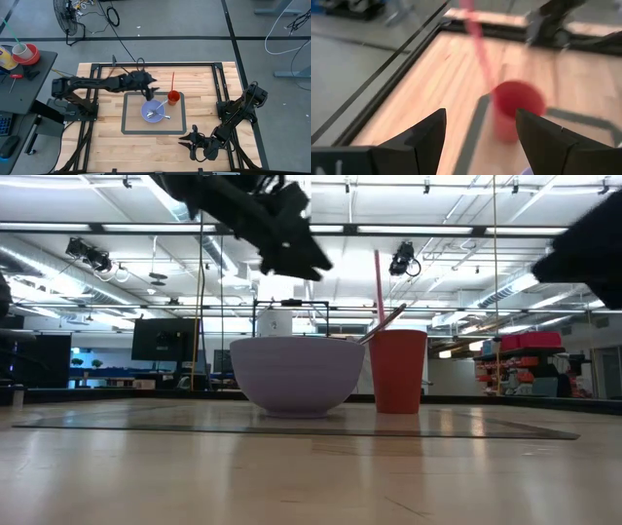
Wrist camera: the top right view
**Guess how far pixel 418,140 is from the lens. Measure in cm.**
6.3 centimetres

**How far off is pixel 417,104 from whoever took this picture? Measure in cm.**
36.9 centimetres

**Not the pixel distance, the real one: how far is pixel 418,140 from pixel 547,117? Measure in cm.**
33.7 centimetres

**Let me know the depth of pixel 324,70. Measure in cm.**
170.9 centimetres

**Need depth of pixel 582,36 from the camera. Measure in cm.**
50.0 centimetres

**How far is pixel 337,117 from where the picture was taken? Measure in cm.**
130.8 centimetres

